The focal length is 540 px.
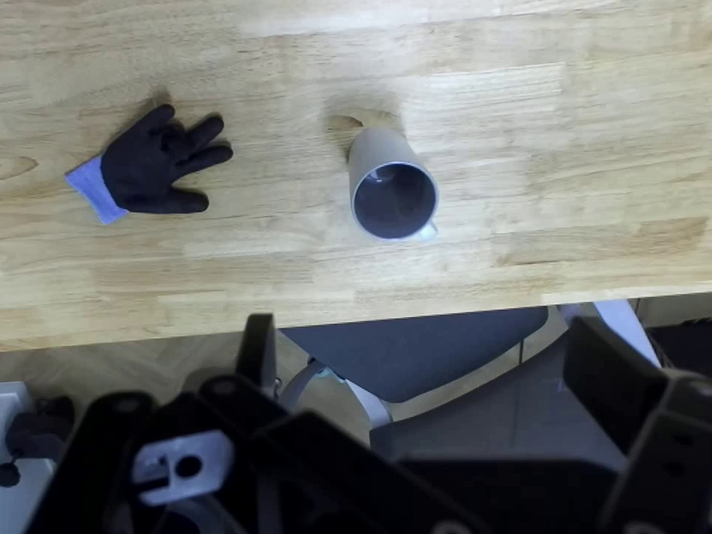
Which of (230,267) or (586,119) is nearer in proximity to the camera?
(586,119)

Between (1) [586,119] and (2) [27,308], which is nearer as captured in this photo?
(1) [586,119]

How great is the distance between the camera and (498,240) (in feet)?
2.326

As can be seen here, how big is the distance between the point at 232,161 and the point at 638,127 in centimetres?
46.7

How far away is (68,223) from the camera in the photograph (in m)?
0.641

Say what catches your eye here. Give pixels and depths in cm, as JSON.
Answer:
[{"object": "blue cuff", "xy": [98, 190], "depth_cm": 61.5}, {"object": "mug", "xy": [370, 151], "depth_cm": 55.1}]

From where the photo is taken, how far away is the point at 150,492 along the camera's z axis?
10.6 cm

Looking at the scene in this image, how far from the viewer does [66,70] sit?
0.552 metres

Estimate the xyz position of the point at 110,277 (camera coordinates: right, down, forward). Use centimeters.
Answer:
(-31.7, 1.3, 68.6)

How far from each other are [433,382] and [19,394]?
1.318 metres

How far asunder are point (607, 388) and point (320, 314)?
61.6 cm

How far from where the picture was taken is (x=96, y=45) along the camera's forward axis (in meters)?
0.543

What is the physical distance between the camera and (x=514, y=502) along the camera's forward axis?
88mm

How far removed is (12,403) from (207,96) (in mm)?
1484

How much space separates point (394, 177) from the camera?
63.6cm

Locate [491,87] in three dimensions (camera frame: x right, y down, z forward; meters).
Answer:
(0.146, -0.196, 0.604)

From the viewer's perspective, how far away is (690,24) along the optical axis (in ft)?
1.937
